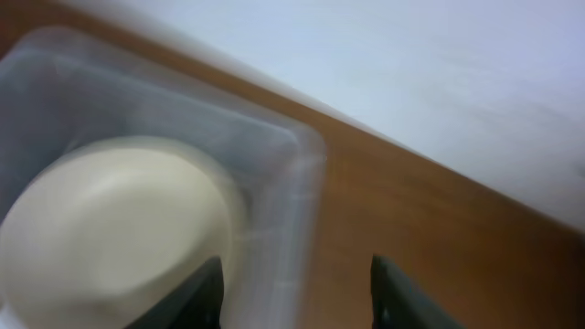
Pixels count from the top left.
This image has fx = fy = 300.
gripper-frame vertical shift to the container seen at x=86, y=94 (inches; use signs: + is up): +0.2
the container along-axis offset from the fingertips (inches): 10.0
lateral move to align with the container (inches; use signs: + is right): -8.9
